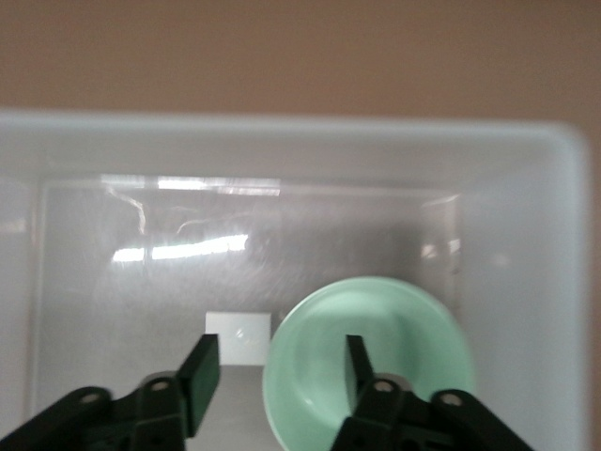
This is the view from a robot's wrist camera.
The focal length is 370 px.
1. In three-dimensional space, how far apart are the bowl at (404, 348) and the spot at pixel (568, 291)? Roughly is fine.
~11 cm
2. Along the viewing direction, how far away is the bowl at (404, 348)? Roughly is fine.
~25 cm
3. Distance of the spot at pixel (409, 308) from the lens? Roughly is fine.
~24 cm
4. Which is closer to where the photo was taken from, the spot at pixel (296, 76) or the spot at pixel (461, 408)?
the spot at pixel (461, 408)
